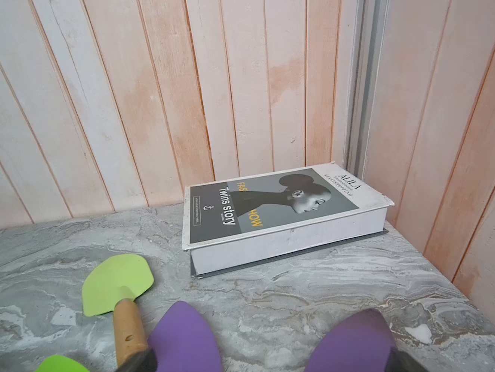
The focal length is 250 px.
Q1. Someone facing the camera is told to glance toward the yellow handle. With 12 o'clock straight ahead, should they glance nearer 3 o'clock or 9 o'clock?
A1. 3 o'clock

Q2. In a 180-degree rotated copy of this photo, is the gripper to the right of the yellow handle?
A2. No

Q3. With only the camera's flash as light, would the yellow handle receive less flash light than the thick white book?
A3. No

Q4. If the image were displayed upside down on a monitor, which of the yellow handle or the thick white book would a viewer see further up the screen?
A4. The yellow handle

